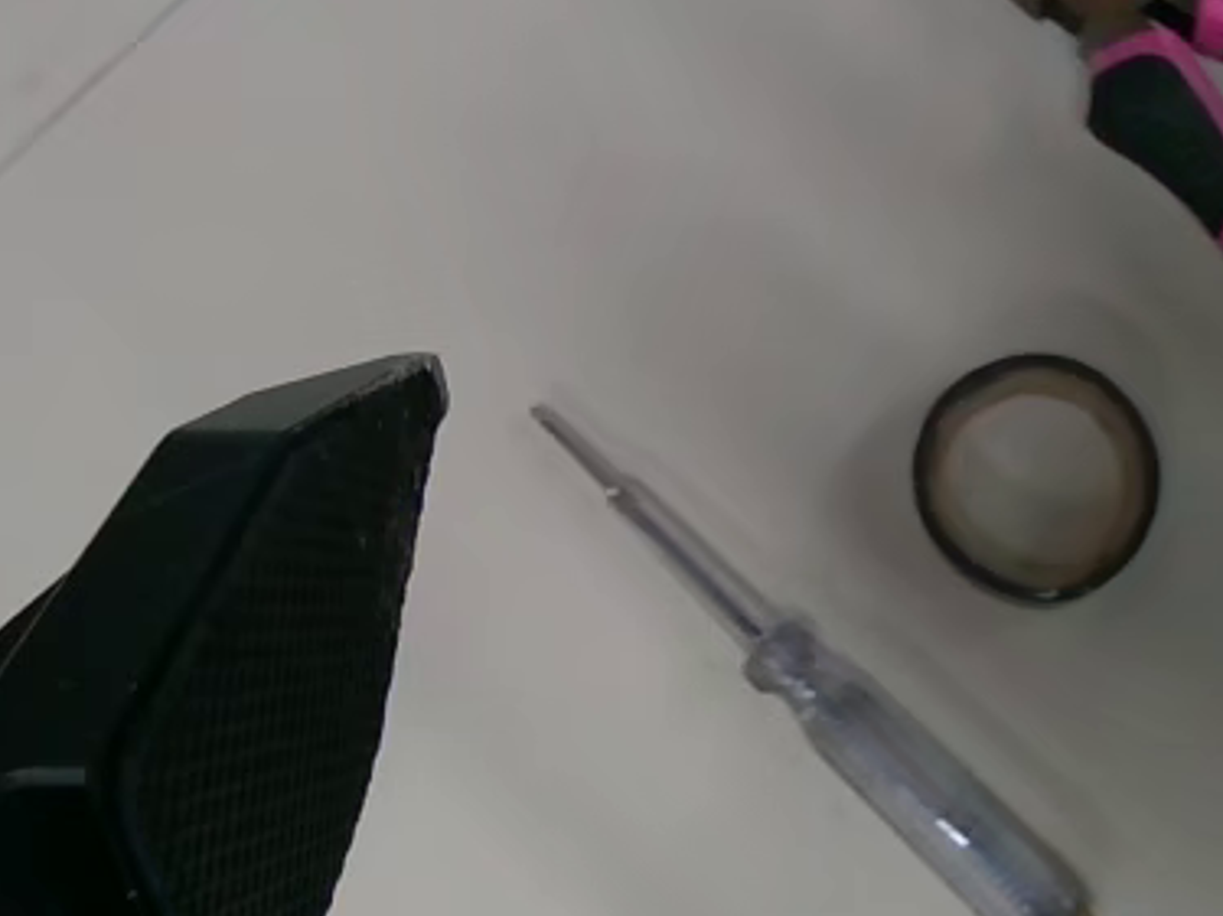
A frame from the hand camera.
<question>If I'm looking into the lens and want the thin metal shaft moved next to the tape roll, do I move it to my right or left?</question>
<answer>Left.</answer>
<question>If the tape roll were nudged slightly to the left from the camera's view, would the tape roll and the thin metal shaft end up closer together or further apart?</question>
<answer>Closer together.</answer>
